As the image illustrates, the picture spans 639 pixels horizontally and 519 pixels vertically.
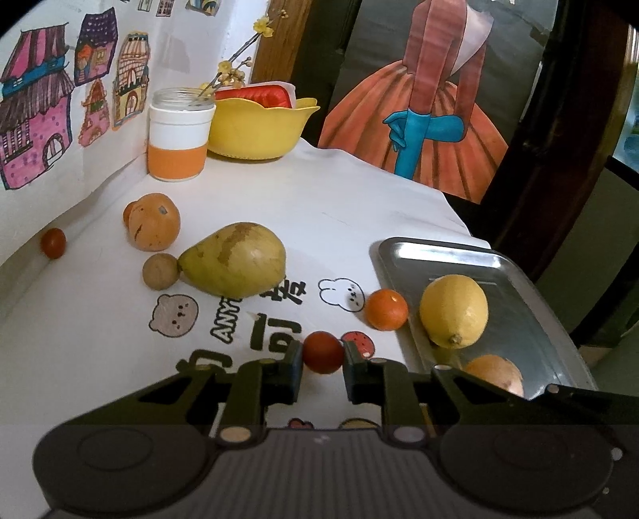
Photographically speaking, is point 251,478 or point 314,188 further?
point 314,188

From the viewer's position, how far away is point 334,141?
2.526 ft

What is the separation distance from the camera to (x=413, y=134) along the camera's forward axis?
757 mm

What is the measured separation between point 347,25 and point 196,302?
2.493 ft

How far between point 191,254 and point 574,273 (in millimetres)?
889

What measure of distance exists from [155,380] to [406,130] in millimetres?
842

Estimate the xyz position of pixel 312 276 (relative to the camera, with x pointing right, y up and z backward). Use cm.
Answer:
(-0.8, 0.1, -25.1)

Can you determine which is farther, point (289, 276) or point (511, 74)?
point (511, 74)

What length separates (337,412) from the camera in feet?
0.52

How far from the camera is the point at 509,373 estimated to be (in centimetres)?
15.4

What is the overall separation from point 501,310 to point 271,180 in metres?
0.33

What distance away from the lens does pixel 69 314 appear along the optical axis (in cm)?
14.6

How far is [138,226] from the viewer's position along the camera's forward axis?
19.2cm

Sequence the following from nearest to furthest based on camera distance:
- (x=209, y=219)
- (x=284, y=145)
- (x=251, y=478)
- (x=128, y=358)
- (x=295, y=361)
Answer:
(x=251, y=478)
(x=295, y=361)
(x=128, y=358)
(x=209, y=219)
(x=284, y=145)

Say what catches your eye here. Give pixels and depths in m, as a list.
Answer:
- red fruit [322,351]: 0.149 m

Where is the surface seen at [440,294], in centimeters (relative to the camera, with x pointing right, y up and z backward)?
(8.7, -1.3, -20.6)

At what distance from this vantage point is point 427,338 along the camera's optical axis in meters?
0.21

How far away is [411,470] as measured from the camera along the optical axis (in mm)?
44
